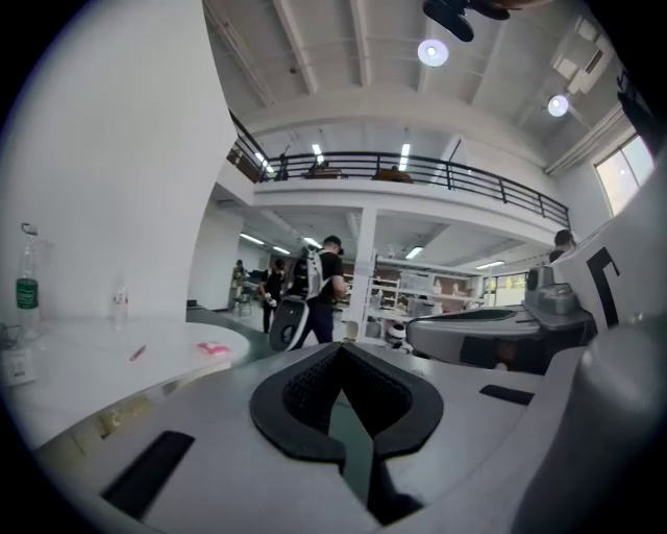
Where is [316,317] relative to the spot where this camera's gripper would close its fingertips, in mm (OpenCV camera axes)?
(-178, 381, 1155)

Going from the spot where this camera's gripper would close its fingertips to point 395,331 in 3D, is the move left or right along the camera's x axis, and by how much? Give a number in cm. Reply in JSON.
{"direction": "right", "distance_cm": 82.0}

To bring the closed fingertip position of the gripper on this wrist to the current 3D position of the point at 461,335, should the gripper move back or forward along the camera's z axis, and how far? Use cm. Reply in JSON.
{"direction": "back", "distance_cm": 2.9}

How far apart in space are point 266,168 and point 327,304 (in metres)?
3.409

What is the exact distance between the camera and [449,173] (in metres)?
2.314

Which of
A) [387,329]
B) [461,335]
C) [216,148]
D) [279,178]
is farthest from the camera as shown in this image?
[279,178]

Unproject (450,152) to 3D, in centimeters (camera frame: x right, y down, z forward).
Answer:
(312.7, -310.3, 317.8)

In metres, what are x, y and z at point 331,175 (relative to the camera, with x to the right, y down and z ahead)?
(-0.094, -1.759, 2.818)

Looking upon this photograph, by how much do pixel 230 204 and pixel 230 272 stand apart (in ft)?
5.903

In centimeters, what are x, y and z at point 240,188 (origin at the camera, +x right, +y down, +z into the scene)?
(-178.6, -143.6, 246.5)

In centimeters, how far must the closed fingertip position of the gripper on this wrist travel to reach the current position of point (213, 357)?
60.6

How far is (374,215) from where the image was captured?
230.8cm

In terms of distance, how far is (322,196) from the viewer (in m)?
2.529

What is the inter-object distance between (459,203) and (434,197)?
0.447m

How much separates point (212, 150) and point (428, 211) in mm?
2613

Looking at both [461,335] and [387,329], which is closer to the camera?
[461,335]

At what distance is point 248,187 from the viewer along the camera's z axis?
264.6cm

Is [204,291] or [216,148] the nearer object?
[216,148]

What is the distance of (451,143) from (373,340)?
16.266 ft

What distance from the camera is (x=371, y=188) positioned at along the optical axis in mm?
2278

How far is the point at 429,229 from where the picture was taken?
2.998 metres

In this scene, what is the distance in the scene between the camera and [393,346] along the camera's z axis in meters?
1.937

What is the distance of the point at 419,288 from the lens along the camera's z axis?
2.148 metres

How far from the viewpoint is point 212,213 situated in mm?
3027

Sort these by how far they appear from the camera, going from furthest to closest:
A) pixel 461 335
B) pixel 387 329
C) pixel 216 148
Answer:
pixel 387 329 > pixel 216 148 > pixel 461 335

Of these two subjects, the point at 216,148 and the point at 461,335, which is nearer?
the point at 461,335

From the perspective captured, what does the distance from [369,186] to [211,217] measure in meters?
3.540
